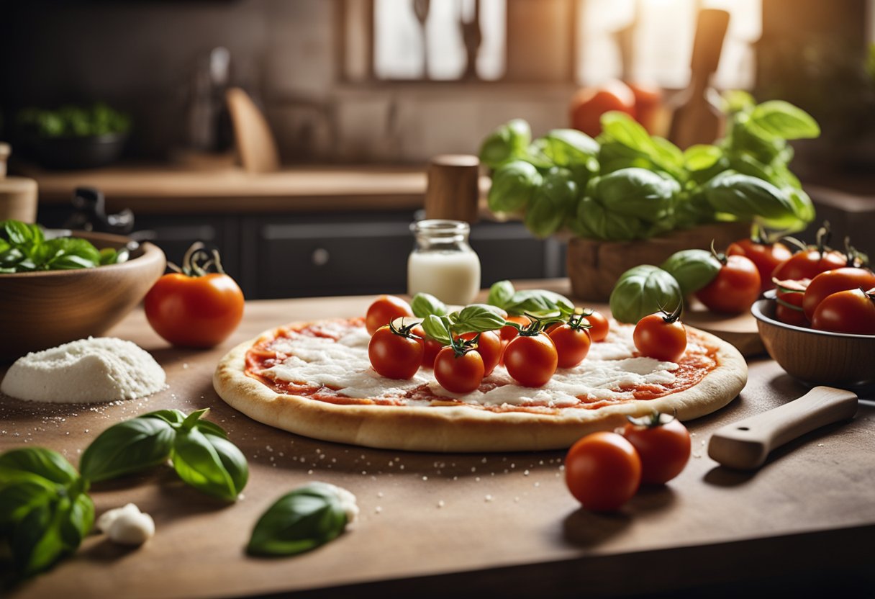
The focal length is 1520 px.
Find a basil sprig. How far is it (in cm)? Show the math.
Position in the image: (173, 445)
Edge pixels: (92, 443), (246, 462)
Span in the image = √((246 - 92)² + (462 - 443)²) = 155 px
Physical span ≈ 7.8 cm
Depth = focal length · physical span / span in the image = 1520 · 7.8 / 155 = 76.5 cm
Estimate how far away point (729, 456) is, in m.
0.80
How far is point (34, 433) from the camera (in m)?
0.85
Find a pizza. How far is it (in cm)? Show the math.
Position in the image: (481, 419)
Edge pixels: (218, 392), (734, 392)
Span in the image = 734 - 218 = 516 px
Physical span ≈ 29.7 cm
Depth = focal length · physical span / span in the image = 1520 · 29.7 / 516 = 87.5 cm
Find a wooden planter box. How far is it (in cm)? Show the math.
Position in the image: (626, 255)
Edge pixels: (568, 275), (750, 224)
Span in the image = √((750 - 568)² + (275 - 224)²) = 189 px
Physical span ≈ 14.8 cm
Depth = focal length · physical span / span in the image = 1520 · 14.8 / 189 = 119.0 cm
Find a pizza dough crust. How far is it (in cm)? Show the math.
Position in the image: (466, 419)
Edge pixels: (226, 401), (742, 388)
Span in the image = √((742 - 226)² + (401 - 388)²) = 516 px
Physical span ≈ 28.3 cm
Depth = focal length · physical span / span in the image = 1520 · 28.3 / 516 = 83.4 cm
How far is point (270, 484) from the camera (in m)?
0.79
